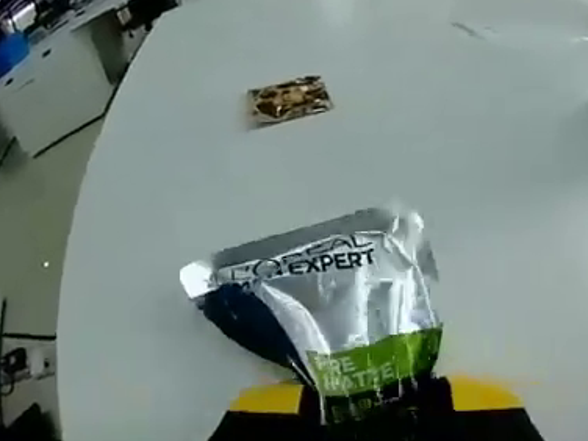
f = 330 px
Q1. distance from camera to the spot at pixel (x=357, y=257)? [millimeters]
A1. ~137 millimeters

Q2. Find the difference in distance from the camera, the spot at pixel (x=85, y=249) versus the spot at pixel (x=502, y=190). [millimeters]
A2. ~33 millimeters

Q3. What's the camera's distance to the spot at pixel (x=573, y=280)? [millimeters]
A3. ~121 millimeters

Q4. How far away does the spot at pixel (x=551, y=66) sit from the point where this was shot? [millimeters]
A4. ~259 millimeters

